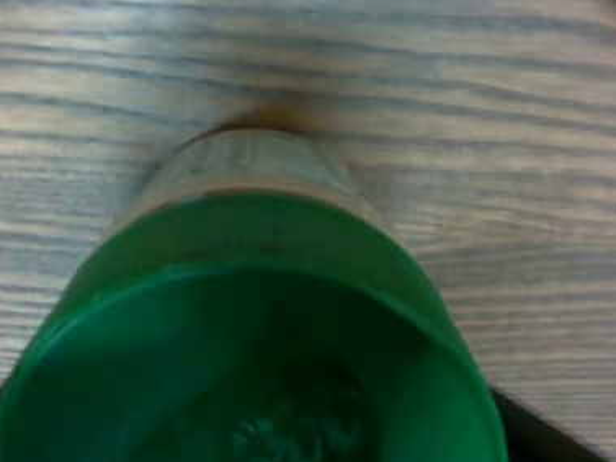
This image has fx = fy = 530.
Operator: In this picture, how far from the camera is the spot at pixel [499, 182]? Measure in millimeters.
Robot: I'd estimate 145 mm.
Operator: please estimate depth for the spot at pixel [157, 93]
Measure in millimeters.
Robot: I'd say 130 mm.
Operator: Looking at this photo, is the spot at pixel [469, 400] or the spot at pixel [541, 17] farther from where the picture was taken?
Robot: It would be the spot at pixel [541, 17].
